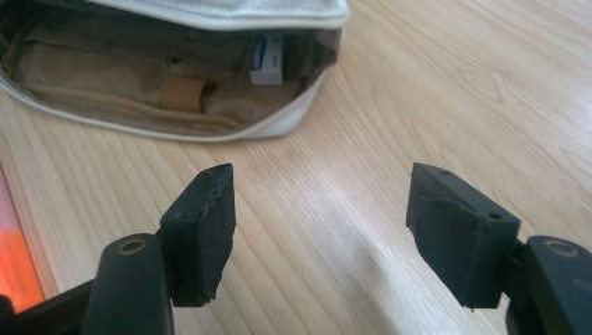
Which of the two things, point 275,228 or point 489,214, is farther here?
point 275,228

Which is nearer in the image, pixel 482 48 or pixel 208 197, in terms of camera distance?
pixel 208 197

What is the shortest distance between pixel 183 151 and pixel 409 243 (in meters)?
0.129

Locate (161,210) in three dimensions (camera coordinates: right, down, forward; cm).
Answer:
(-6.9, 2.2, 15.7)

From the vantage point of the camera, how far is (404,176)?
6.22 inches

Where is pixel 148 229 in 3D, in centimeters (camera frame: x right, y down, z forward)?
(-7.4, 3.2, 15.2)

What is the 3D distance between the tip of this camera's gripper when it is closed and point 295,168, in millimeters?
52

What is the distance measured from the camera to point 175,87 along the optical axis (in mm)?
173

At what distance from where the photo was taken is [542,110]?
172 millimetres

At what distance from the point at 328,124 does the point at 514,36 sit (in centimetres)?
14.1

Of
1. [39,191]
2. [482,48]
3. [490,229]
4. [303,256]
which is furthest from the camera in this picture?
[482,48]

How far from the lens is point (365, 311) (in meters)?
0.131

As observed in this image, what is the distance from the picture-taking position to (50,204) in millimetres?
161

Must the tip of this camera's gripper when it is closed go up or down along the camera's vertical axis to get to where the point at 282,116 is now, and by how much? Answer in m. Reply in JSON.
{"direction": "up", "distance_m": 0.033}

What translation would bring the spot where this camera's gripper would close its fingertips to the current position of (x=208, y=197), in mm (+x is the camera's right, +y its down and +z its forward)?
(-31, 1, -35)

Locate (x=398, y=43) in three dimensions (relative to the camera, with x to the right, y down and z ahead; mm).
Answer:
(68, -82, 200)

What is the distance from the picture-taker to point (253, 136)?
167 millimetres

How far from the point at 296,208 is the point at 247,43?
10.9cm

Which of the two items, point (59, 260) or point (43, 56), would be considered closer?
point (59, 260)

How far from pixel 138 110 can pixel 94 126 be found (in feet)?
0.106

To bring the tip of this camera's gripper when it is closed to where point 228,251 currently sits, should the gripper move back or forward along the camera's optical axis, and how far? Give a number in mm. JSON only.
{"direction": "back", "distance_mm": 23}

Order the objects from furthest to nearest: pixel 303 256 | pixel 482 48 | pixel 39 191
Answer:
pixel 482 48
pixel 39 191
pixel 303 256

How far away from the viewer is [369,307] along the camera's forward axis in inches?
5.18

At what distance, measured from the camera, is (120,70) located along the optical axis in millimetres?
192

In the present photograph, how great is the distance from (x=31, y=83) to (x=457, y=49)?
0.274 m

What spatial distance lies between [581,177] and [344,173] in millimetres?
119

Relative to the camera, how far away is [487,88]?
0.180 metres
